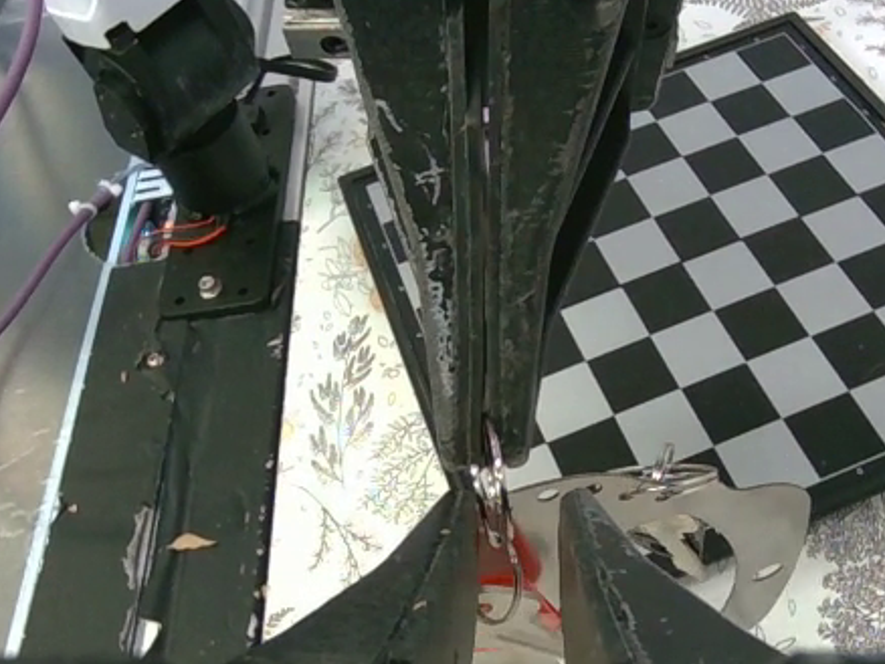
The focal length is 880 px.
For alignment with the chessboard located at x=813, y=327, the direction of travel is right.
